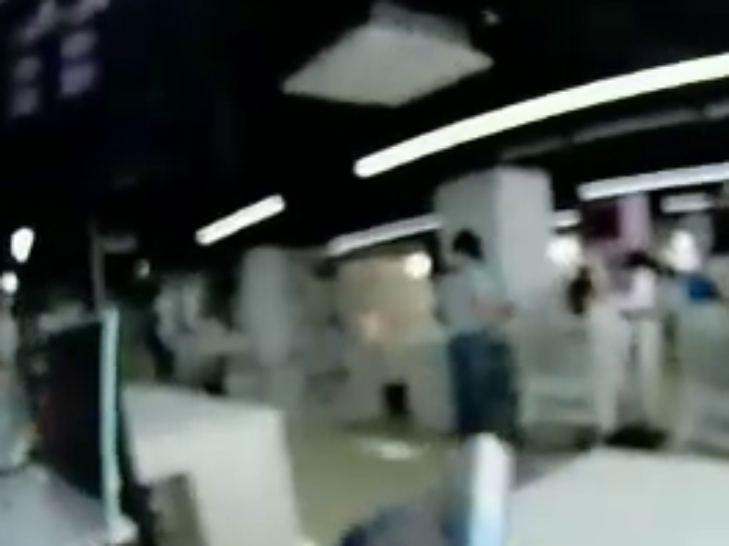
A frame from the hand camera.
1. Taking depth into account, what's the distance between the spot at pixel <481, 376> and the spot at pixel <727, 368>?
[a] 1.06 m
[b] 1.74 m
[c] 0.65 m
b
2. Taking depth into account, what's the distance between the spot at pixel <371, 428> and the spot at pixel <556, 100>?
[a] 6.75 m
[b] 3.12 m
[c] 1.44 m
b
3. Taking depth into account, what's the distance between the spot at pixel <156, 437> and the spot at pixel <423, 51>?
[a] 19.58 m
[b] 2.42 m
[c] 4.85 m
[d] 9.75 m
b
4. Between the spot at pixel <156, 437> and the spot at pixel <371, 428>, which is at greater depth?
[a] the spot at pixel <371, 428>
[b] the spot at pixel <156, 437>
a
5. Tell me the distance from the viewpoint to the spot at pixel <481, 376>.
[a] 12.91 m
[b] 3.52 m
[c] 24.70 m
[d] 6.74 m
b
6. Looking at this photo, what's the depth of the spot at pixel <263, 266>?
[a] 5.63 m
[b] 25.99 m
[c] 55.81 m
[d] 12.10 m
a
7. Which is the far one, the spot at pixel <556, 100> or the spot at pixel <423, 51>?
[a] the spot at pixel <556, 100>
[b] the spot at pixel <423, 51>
a
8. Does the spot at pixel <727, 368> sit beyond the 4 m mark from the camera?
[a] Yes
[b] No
b
